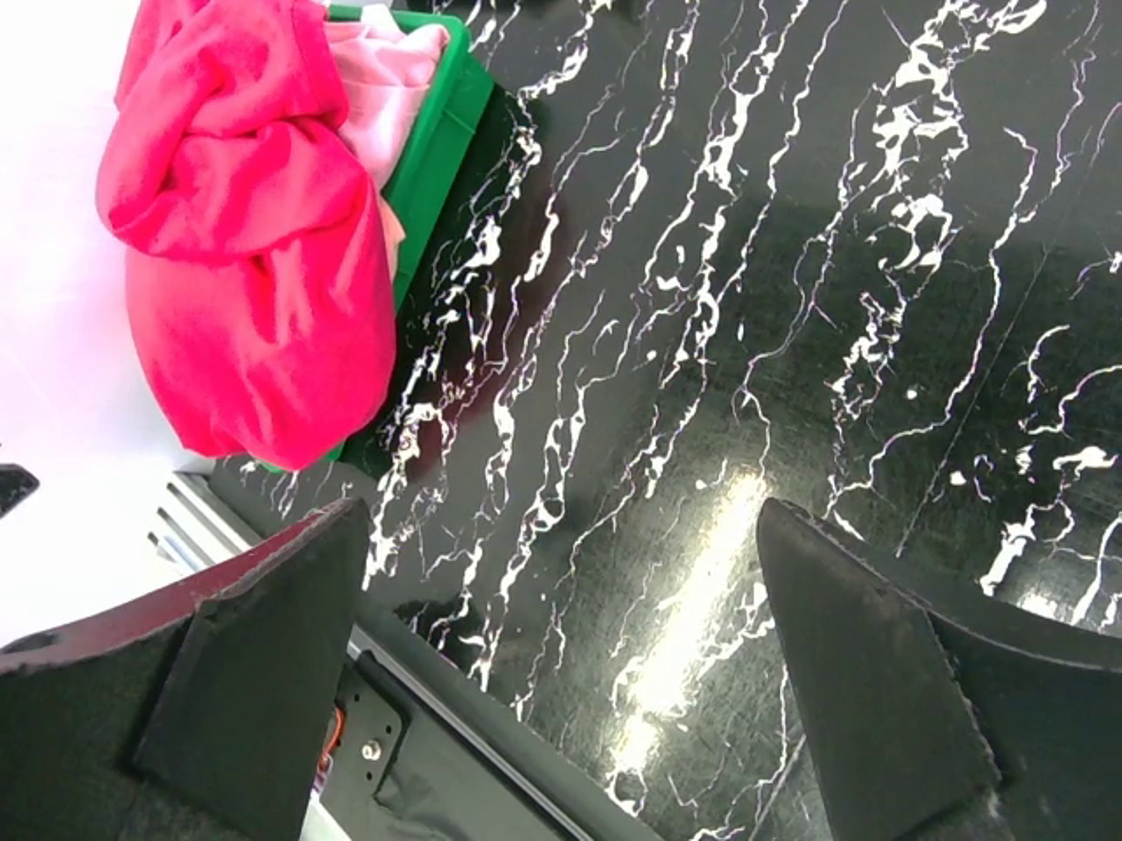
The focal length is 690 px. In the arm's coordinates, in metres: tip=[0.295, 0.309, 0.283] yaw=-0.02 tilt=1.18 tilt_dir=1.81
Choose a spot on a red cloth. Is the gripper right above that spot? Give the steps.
Red cloth: at (235, 193)
Where the gripper would land: (831, 559)
Gap right in the image ≈ -0.309 m
Gap up in the image ≈ 0.235 m
Image right, in the arm's axes = (cos(yaw), sin(yaw)) = (cos(-0.02), sin(-0.02)) = (1.000, -0.020)
Image up, in the arm's axes = (-sin(yaw), cos(yaw)) = (0.020, 1.000)
Move = gap right * image right + gap up * image up = -0.309 * (1.000, -0.020) + 0.235 * (0.020, 1.000) = (-0.304, 0.241) m
Target = tip + move = (0.295, 0.309) + (-0.304, 0.241) = (-0.009, 0.550) m
Distance to move = sqrt((-0.304)^2 + 0.241^2) = 0.388 m
Lined up (within 0.02 m)? 0.388 >= 0.02, so no
